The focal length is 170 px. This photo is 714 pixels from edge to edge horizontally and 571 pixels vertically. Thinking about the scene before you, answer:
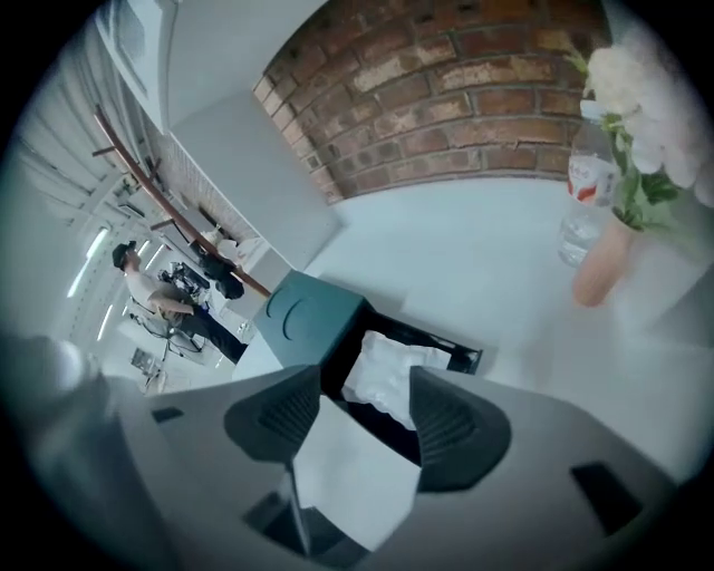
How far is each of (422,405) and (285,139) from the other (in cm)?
60.2

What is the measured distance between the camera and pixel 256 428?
4.2 centimetres

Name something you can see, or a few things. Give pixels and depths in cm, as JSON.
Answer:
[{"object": "crumpled paper", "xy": [386, 373], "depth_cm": 20.1}, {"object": "open box", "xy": [453, 348], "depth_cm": 16.7}]

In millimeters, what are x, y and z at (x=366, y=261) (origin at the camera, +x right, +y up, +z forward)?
(11, 54, 386)

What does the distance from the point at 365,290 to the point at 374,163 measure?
1.159 feet

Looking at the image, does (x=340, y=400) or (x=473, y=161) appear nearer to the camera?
(x=340, y=400)

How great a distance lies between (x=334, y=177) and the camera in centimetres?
50.5

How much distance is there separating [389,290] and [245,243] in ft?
5.61

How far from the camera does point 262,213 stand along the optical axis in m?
0.37

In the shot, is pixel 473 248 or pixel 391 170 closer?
pixel 473 248

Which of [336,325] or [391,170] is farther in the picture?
[391,170]

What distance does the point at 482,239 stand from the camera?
10.24 inches

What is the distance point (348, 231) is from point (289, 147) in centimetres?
30.5

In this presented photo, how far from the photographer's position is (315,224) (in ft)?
1.64

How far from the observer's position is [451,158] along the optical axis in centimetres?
30.1

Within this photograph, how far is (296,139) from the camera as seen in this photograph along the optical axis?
1.389 ft

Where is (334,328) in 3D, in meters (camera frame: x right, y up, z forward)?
(-0.037, -0.058, 0.220)

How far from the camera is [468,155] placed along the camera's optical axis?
27.6 cm
